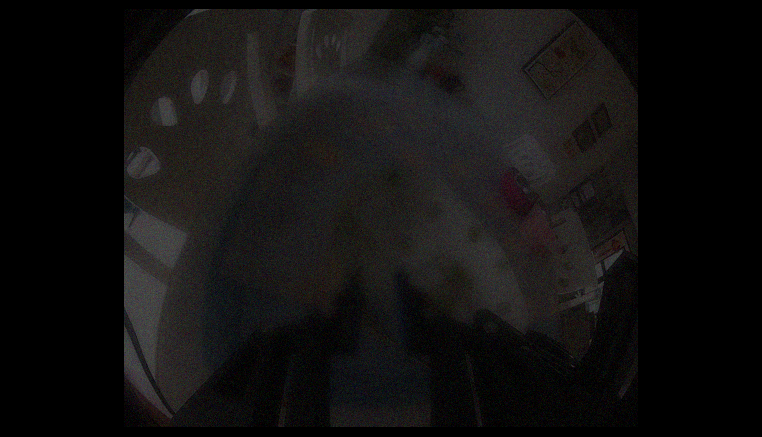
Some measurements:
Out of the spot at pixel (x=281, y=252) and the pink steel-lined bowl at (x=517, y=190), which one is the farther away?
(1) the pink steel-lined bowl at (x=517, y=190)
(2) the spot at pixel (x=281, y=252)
1
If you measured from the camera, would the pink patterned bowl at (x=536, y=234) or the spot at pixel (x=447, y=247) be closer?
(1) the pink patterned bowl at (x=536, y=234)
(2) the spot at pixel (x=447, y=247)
2
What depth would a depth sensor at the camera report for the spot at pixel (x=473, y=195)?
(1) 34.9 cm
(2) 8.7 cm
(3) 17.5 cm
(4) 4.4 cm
1
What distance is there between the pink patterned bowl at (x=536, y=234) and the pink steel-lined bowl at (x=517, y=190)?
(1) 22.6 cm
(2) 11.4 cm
2
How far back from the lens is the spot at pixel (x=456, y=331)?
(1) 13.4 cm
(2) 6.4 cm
2
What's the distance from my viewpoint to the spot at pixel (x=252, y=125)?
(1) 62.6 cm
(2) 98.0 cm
2
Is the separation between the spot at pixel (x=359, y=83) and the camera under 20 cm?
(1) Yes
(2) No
2
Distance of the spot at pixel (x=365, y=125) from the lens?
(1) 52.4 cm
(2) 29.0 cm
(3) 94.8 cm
2
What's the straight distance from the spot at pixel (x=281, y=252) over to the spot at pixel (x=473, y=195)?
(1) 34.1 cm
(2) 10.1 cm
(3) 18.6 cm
1
